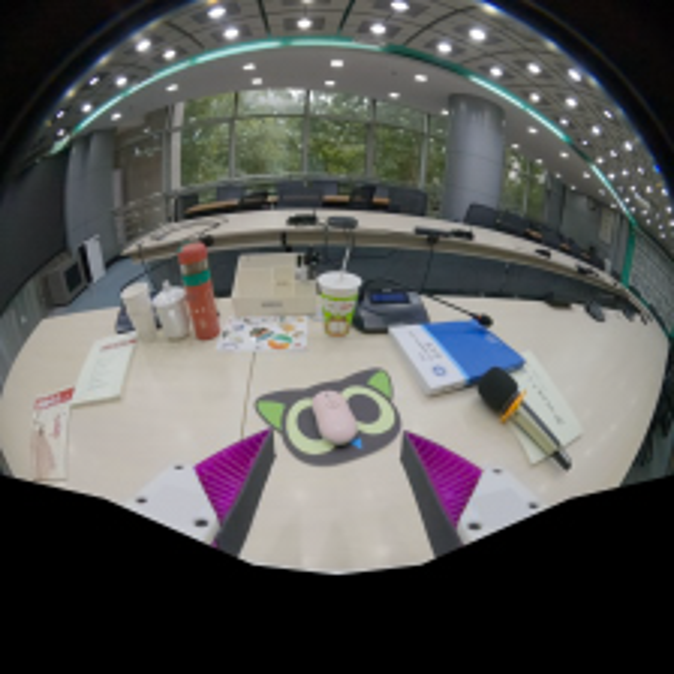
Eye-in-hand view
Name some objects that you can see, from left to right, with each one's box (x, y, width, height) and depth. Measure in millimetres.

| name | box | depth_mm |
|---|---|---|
| red bottle | [178, 244, 42, 96] | 459 |
| sticker sheet | [217, 316, 93, 36] | 601 |
| beige box | [232, 253, 84, 63] | 685 |
| cat-shaped mouse pad | [256, 370, 144, 96] | 465 |
| pink computer mouse | [313, 391, 45, 54] | 376 |
| green and white cup | [319, 271, 42, 66] | 516 |
| blue and white book | [388, 322, 136, 72] | 521 |
| black microphone | [478, 367, 94, 102] | 393 |
| white paper booklet | [509, 352, 72, 111] | 438 |

